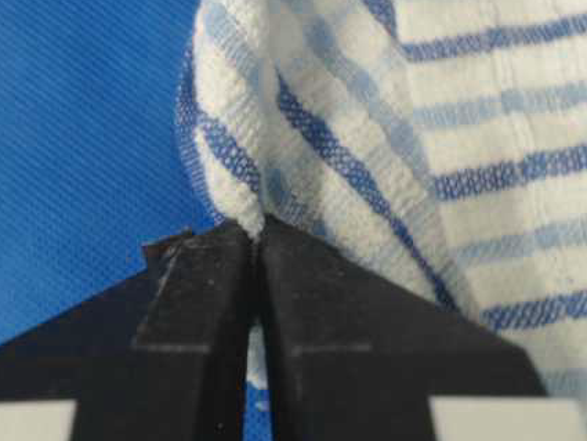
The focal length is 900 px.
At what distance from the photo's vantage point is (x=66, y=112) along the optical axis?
0.175 m

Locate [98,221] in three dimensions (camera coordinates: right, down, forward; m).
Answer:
(-0.038, 0.000, 0.174)

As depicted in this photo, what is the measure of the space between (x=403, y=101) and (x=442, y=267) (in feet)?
0.109

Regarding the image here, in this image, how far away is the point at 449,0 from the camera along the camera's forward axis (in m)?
0.178

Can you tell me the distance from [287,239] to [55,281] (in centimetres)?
5.7

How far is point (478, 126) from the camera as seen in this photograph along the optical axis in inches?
6.99

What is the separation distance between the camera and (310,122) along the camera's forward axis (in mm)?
172

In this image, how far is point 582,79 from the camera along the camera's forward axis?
18.0 centimetres

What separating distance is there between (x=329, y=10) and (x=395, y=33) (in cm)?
1.4

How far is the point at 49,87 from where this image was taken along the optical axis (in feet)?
0.575

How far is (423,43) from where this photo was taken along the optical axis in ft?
0.580

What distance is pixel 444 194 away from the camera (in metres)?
0.176

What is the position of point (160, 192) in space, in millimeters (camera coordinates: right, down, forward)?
(-26, -5, 174)

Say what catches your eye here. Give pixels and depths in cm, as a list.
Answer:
- towel (479,94): 17.8 cm
